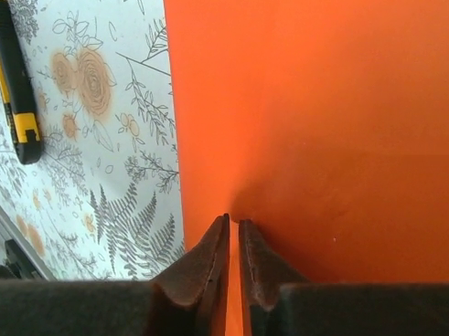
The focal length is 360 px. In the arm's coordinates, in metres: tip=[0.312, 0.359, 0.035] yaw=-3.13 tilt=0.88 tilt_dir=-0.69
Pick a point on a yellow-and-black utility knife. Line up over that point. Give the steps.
Yellow-and-black utility knife: pixel (19, 103)
Going straight down, the gripper lands at: (233, 225)
Error right in the image: about -0.239 m
Error up in the image: about 0.026 m
Image right, in the arm's axes = (cos(yaw), sin(yaw)) = (cos(-3.13), sin(-3.13)) = (-1.000, -0.012)
Image up, in the arm's axes = (-sin(yaw), cos(yaw)) = (0.012, -1.000)
Move = error right * image right + error up * image up = -0.239 * (-1.000, -0.012) + 0.026 * (0.012, -1.000) = (0.239, -0.023) m
New position = tip + move = (0.312, 0.359) + (0.239, -0.023) = (0.551, 0.336) m
Distance to move = sqrt(0.239^2 + (-0.023)^2) = 0.240 m
Already lined up (within 0.02 m)? 0.240 >= 0.02, so no
